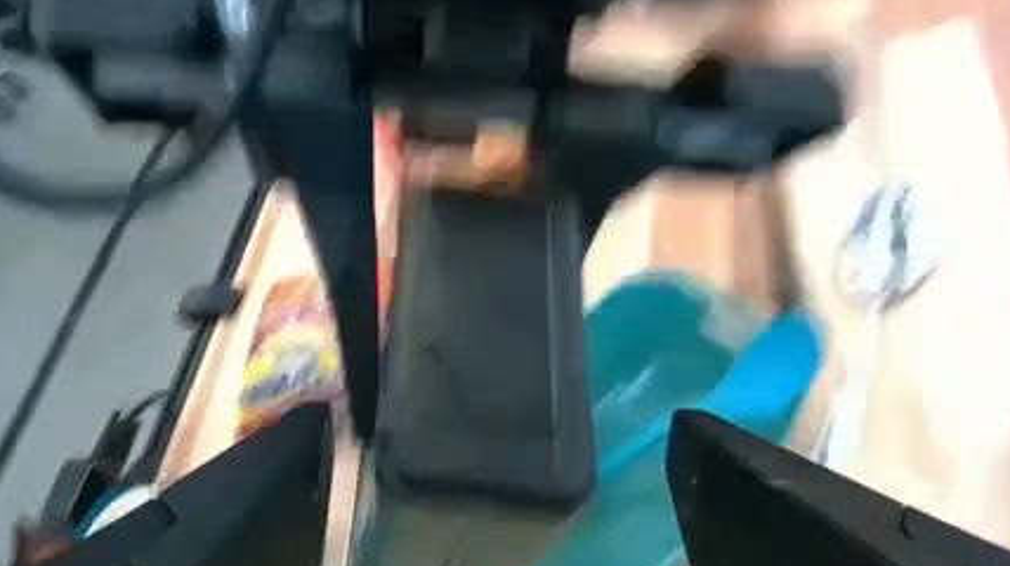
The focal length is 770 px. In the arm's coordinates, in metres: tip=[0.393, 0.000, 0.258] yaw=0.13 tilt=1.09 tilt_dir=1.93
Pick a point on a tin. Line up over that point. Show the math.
Tin: at (480, 352)
Going straight down, the gripper lands at: (505, 436)
Error right in the image ≈ -0.002 m
Error up in the image ≈ 0.011 m
Image right, in the arm's axes = (cos(yaw), sin(yaw)) = (cos(0.13), sin(0.13)) = (0.992, 0.130)
Image up, in the arm's axes = (-sin(yaw), cos(yaw)) = (-0.130, 0.992)
Move = error right × image right + error up × image up = -0.002 × (0.992, 0.130) + 0.011 × (-0.130, 0.992) = (-0.003, 0.011) m
Goal = tip + move = (0.393, 0.000) + (-0.003, 0.011) = (0.390, 0.011) m
Length of the move = √((-0.003)² + 0.011²) = 0.011 m
Already lined up (within 0.02 m)? 0.011 < 0.02, so yes
